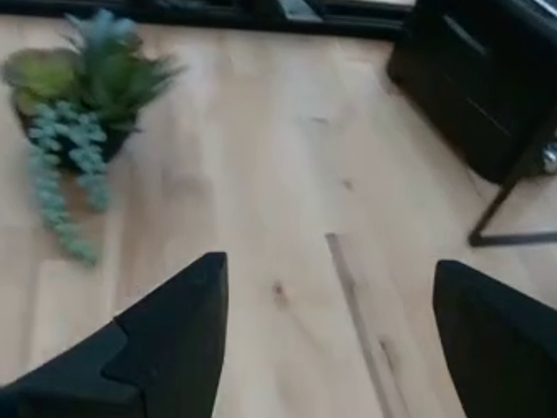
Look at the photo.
Question: Work out which of the point at x=246, y=359 and the point at x=353, y=166 is closer to the camera.
Answer: The point at x=246, y=359 is nearer.

Question: Which is farther from the spot the photo was taken from, the point at x=484, y=189 or the point at x=75, y=128?
Answer: The point at x=484, y=189 is the more distant one.

Question: So how far is the point at x=484, y=189 from the point at x=246, y=359 (cm)?
Answer: approx 31.0 cm

Question: What's the straight distance from the point at x=464, y=387 over to the point at x=353, y=166 (cm)?
Answer: About 44.0 cm apart.

Question: Please tell me the depth of the point at x=271, y=397 as seen from the camera. Use cm.
Answer: The point at x=271, y=397 sits about 35.6 cm away.

Question: Which is further off, the point at x=297, y=181 or the point at x=464, y=387?
Answer: The point at x=297, y=181 lies farther out.

Question: The point at x=271, y=397 from the point at x=75, y=128, distance (cm)?
Answer: Around 23.8 cm.

